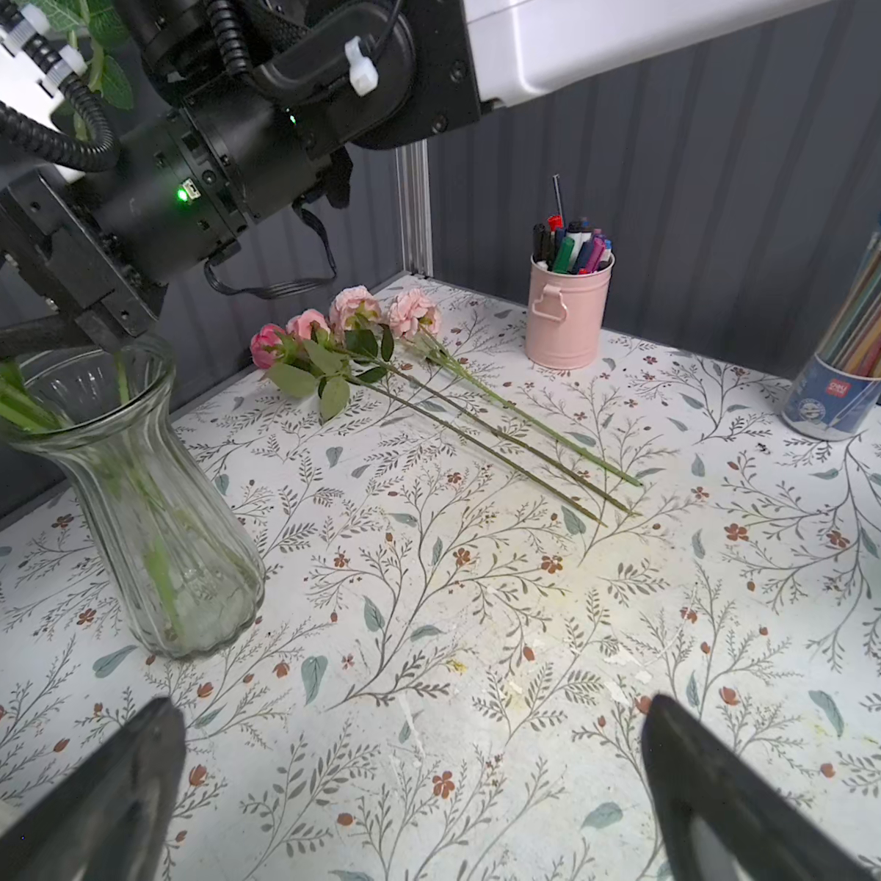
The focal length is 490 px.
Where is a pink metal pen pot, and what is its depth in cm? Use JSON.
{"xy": [566, 301], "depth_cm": 56.0}
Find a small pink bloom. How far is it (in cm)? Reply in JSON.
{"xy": [356, 310], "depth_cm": 65.1}
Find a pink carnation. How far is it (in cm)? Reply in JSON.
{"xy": [415, 313], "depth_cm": 66.4}
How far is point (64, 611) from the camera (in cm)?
41.5
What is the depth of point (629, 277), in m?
0.692
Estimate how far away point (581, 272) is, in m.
0.554
